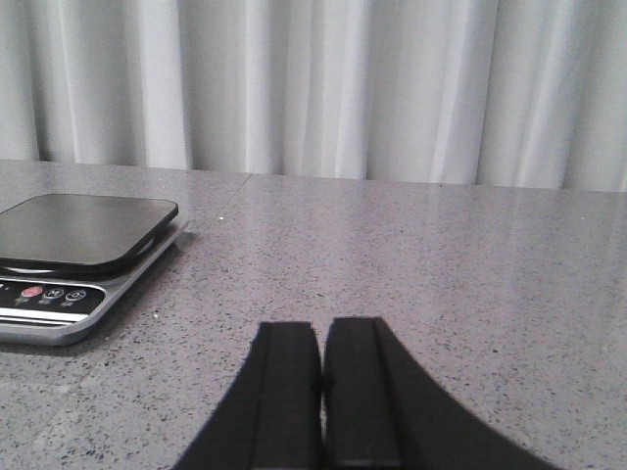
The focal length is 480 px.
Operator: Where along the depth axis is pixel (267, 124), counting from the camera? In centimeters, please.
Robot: 72.5 cm
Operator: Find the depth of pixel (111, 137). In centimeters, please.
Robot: 75.6 cm
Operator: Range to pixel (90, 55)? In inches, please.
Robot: 27.7 in
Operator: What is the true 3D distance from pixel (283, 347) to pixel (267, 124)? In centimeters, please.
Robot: 65.5 cm
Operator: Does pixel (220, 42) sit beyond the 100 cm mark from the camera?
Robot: no
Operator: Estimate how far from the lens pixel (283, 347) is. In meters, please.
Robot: 0.096 m
